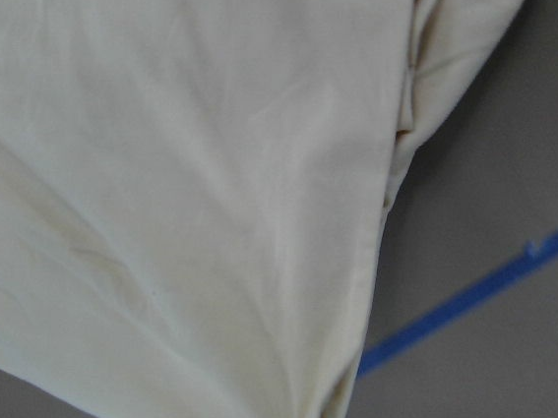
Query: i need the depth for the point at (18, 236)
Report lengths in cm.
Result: Approximately 27 centimetres.
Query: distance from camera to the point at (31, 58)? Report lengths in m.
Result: Approximately 0.26 metres.
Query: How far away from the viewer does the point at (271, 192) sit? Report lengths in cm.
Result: Approximately 22 centimetres.
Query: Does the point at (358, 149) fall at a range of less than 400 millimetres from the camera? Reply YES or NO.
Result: YES.
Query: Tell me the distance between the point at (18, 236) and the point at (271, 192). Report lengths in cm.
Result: Approximately 17 centimetres.
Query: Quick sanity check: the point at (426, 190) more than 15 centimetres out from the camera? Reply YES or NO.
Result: YES.
